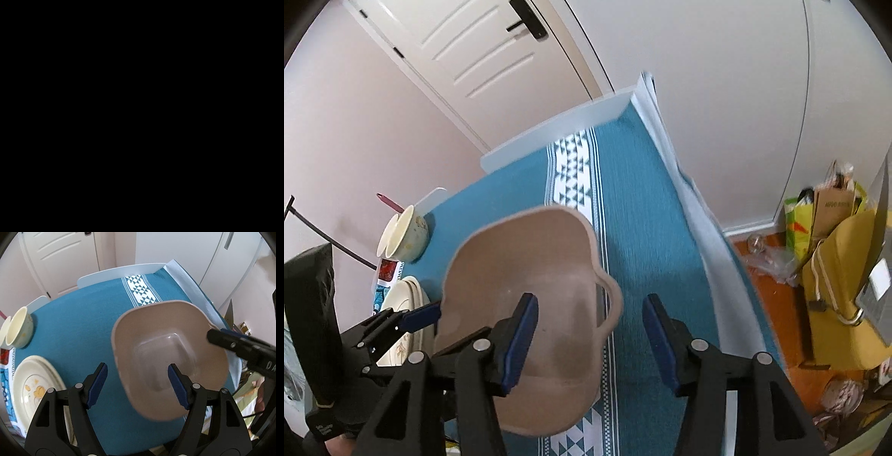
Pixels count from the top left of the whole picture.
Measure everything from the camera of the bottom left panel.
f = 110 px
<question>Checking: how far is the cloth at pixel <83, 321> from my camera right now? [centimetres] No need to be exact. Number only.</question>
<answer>19</answer>
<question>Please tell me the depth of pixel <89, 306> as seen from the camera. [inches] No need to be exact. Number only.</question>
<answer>8</answer>
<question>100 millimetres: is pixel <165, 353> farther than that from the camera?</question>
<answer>Yes</answer>
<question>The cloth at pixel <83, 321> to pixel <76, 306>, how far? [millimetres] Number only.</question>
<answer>51</answer>
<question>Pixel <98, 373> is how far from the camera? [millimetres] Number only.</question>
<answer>87</answer>
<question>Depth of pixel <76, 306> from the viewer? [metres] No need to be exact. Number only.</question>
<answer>0.20</answer>
